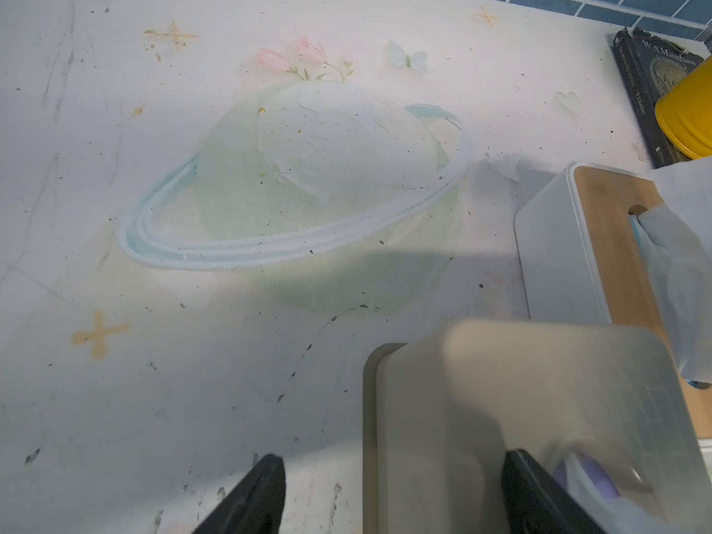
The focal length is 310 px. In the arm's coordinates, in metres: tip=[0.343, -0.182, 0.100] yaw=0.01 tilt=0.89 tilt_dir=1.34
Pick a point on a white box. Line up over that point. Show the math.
White box: at (554, 253)
Spot straight below the gripper: (348, 438)
Offset right in the image ≈ 0.133 m
Offset up in the image ≈ 0.109 m
Image right, in the arm's axes = (cos(yaw), sin(yaw)) = (cos(0.01), sin(0.01)) = (1.000, 0.010)
Image up, in the arm's axes = (-sin(yaw), cos(yaw)) = (-0.010, 1.000)
Move = offset right · image right + offset up · image up = 0.133 · (1.000, 0.010) + 0.109 · (-0.010, 1.000) = (0.132, 0.110) m
Target = tip + move = (0.343, -0.182) + (0.132, 0.110) = (0.475, -0.072) m
Length of the move = √(0.132² + 0.110²) = 0.172 m
Lined up before moving (within 0.02 m)? 0.172 ≥ 0.02, so no
